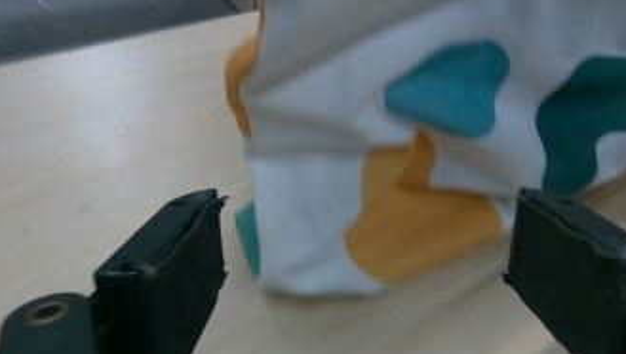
1. Taking depth into account, what's the distance between the spot at column 290, row 39 and the spot at column 54, row 252? Use cm. Roughly is fine. Say it as you would aloud.
Nineteen centimetres.
2. Give me the range from the camera to the spot at column 408, row 193. Use cm. Roughly is fine. Say it as you would aloud.
Twenty-three centimetres.
3. Work out whether the spot at column 189, row 231 or the spot at column 292, row 227 is the more distant one.
The spot at column 292, row 227.
4. Estimate the camera's range to the spot at column 290, row 39. Use cm. Roughly is fine. Say it as you would aloud.
Eighteen centimetres.
5. Is the spot at column 54, row 252 less than 17 centimetres away from where the picture was taken? (Y/N)
N.
